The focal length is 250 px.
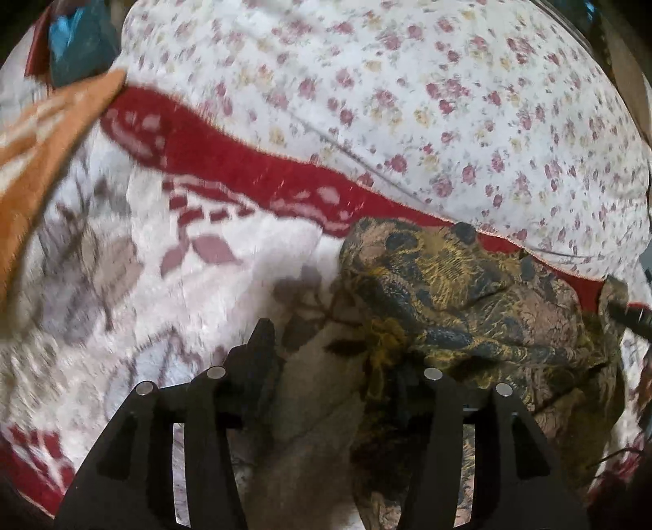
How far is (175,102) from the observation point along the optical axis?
0.247 metres

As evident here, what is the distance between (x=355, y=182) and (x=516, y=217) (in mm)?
281

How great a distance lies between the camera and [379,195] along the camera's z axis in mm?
330

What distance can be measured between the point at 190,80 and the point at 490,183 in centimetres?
49.6

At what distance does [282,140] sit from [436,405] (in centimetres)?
34.8

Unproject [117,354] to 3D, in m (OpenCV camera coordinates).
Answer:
(-0.145, 0.062, 0.126)

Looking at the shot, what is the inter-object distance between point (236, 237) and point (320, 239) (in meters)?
0.077

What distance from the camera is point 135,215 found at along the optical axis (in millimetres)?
201

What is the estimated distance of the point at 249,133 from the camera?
312mm

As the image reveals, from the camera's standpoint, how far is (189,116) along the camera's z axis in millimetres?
261

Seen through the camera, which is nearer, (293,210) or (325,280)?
(325,280)

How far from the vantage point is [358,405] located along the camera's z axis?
137 mm

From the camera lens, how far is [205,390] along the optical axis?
0.066 metres

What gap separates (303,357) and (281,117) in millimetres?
305

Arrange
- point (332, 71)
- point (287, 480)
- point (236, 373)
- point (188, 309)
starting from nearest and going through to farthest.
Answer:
point (236, 373) < point (287, 480) < point (188, 309) < point (332, 71)

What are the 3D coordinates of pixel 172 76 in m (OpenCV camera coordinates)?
(-0.252, -0.320, 0.271)

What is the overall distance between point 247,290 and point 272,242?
54 millimetres

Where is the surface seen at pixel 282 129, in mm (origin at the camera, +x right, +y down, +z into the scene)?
(-56, -192, 308)

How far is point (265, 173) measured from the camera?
0.971 feet

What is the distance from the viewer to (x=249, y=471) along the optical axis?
96 mm

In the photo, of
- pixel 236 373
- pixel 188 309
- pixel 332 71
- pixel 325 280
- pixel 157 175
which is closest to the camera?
pixel 236 373

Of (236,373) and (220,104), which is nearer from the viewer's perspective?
(236,373)
